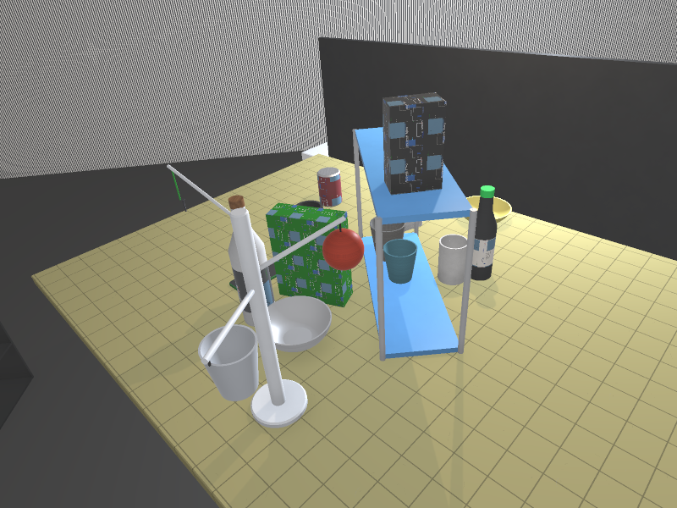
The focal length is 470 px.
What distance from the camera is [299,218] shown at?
3.285 ft

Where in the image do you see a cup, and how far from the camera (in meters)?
(238, 372), 0.583 meters

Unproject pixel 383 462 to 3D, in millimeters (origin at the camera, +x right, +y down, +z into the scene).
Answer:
(73, 335, 754)

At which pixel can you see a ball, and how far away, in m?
[343, 249], 0.710 m

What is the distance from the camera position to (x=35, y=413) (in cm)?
179.5

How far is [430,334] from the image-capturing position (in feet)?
3.201

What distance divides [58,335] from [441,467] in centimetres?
204.5

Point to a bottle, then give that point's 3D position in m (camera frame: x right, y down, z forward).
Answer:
(484,236), at (0.333, -0.040, 1.069)

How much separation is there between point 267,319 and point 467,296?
0.369 metres

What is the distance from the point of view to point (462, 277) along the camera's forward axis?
1123 mm

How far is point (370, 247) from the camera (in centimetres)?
127.4

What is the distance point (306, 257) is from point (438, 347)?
1.126 feet

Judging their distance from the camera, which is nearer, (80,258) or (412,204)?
(412,204)

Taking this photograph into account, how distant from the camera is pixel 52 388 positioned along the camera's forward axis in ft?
6.229

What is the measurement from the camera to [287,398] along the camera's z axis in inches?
33.86

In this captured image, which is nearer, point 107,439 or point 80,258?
point 80,258

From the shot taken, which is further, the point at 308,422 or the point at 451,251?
the point at 451,251

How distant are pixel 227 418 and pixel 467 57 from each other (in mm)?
1166

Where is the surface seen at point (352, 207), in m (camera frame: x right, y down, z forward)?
(0.045, -0.148, 1.507)

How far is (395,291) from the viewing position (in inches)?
43.46
